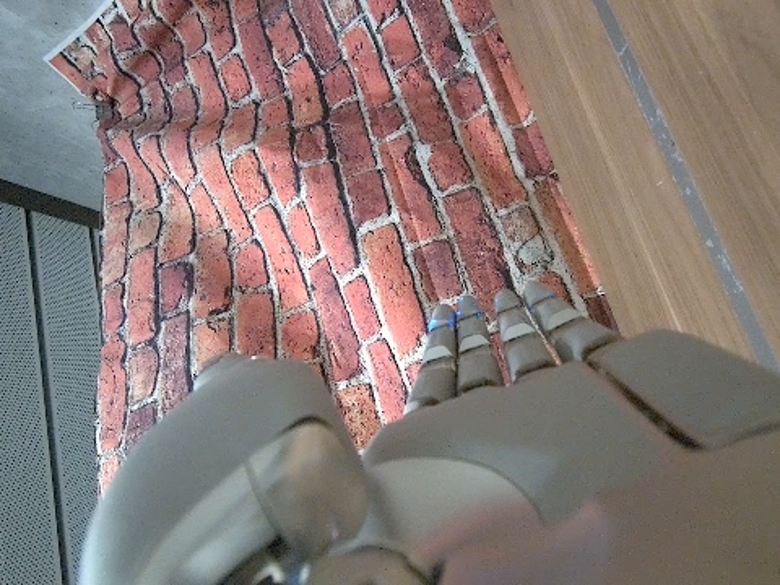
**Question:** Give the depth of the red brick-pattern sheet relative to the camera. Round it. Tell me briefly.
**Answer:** In camera coordinates, the red brick-pattern sheet has a depth of 60 centimetres.

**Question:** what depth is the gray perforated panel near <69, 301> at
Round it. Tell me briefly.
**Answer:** The camera sees the gray perforated panel near <69, 301> at a depth of 126 centimetres.

